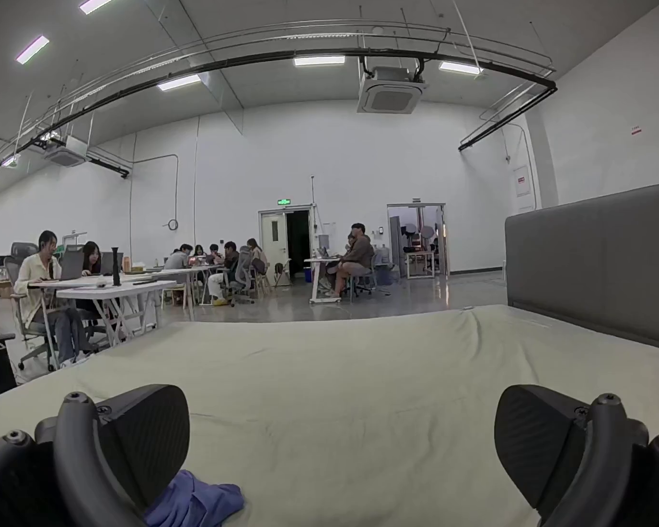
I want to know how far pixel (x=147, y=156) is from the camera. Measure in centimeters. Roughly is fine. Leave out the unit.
709
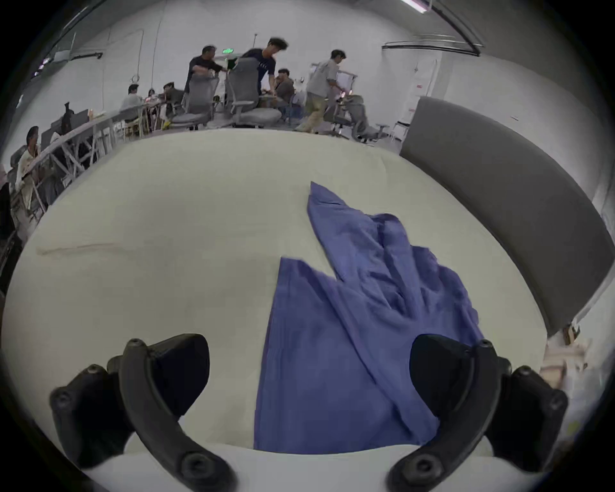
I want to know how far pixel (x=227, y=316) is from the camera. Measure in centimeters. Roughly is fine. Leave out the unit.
19
